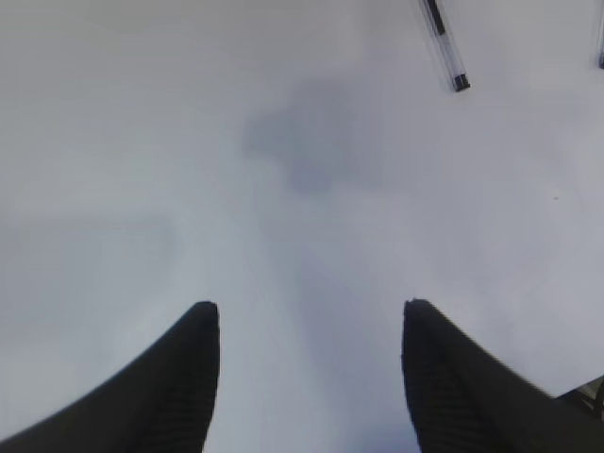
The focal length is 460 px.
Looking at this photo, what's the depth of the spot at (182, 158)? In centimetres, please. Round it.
27 cm.
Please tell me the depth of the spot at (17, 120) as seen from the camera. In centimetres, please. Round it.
26 cm.
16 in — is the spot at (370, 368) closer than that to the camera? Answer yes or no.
Yes.
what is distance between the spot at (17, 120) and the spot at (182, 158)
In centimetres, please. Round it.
9 cm.
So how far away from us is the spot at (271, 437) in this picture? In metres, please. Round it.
0.27 m.
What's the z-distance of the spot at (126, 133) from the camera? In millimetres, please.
268 mm.
